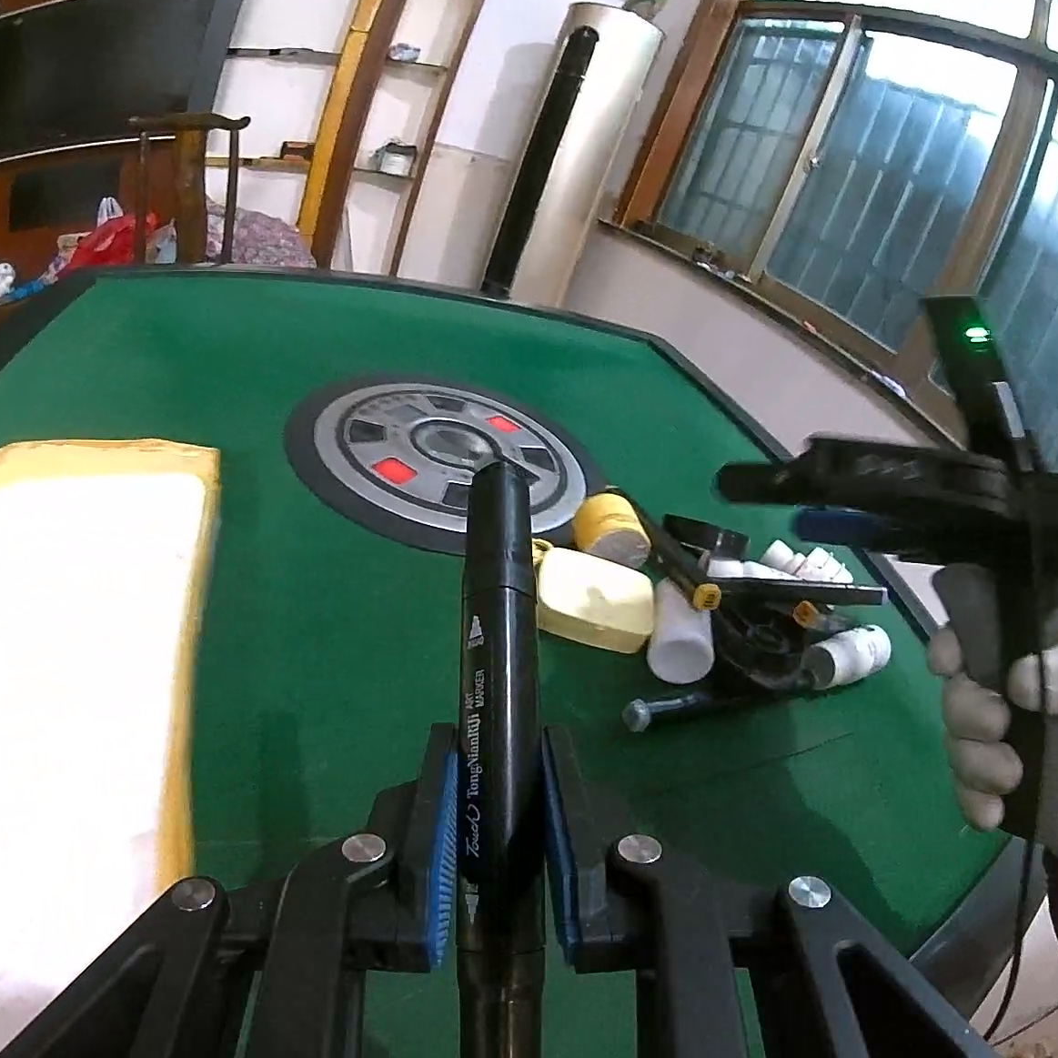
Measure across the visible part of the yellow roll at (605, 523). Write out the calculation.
Physical size ≈ 4.4 cm
Edges: (575, 514), (648, 538)
Apparent size = √((648 − 575)² + (538 − 514)²) = 77 px
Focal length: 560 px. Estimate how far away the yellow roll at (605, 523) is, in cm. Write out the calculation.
Distance = focal length × physical size ÷ apparent size = 560 × 4.4 ÷ 77 = 32.0 cm
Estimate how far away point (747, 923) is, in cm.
6.2
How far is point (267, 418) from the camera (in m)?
0.351
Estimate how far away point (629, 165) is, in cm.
166.3
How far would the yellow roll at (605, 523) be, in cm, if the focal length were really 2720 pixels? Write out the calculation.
Distance = focal length × physical size ÷ apparent size = 2720 × 4.4 ÷ 77 = 155.4 cm
